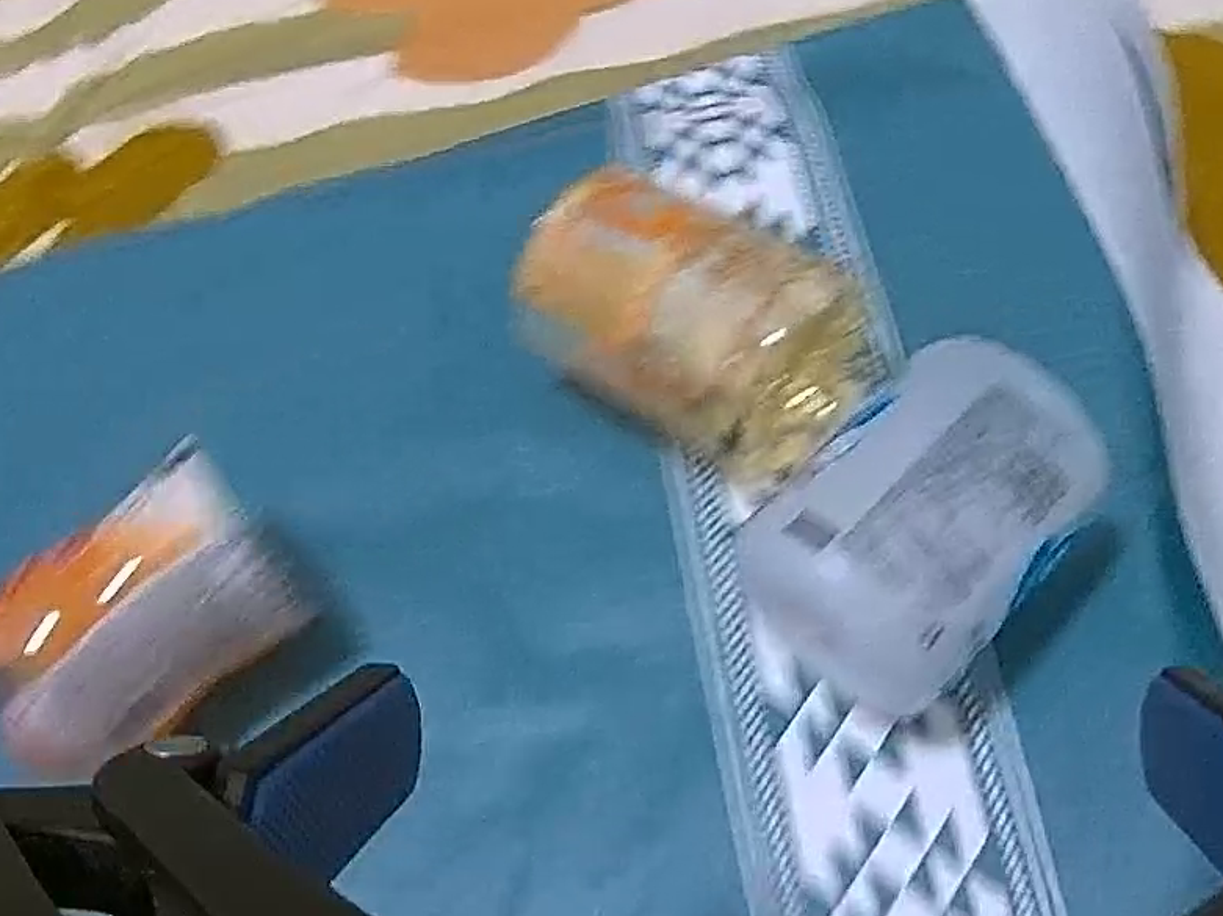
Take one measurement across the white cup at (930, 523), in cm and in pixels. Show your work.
Physical size ≈ 5.0 cm
Edge pixels: (841, 434), (1012, 605)
Size in pixels = √((1012 - 841)² + (605 - 434)²) = 242 px
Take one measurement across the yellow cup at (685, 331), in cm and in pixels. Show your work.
Physical size ≈ 6.0 cm
Edge pixels: (630, 418), (754, 225)
Size in pixels = √((754 - 630)² + (418 - 225)²) = 229 px
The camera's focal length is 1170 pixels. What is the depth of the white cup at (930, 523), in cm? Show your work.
Depth = focal length × physical size / size in pixels = 1170 × 5.0 / 242 = 24.2 cm
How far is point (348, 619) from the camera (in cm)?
29.4
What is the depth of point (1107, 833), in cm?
24.9
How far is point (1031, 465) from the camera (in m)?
0.240
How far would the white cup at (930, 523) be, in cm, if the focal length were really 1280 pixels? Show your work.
Depth = focal length × physical size / size in pixels = 1280 × 5.0 / 242 = 26.4 cm
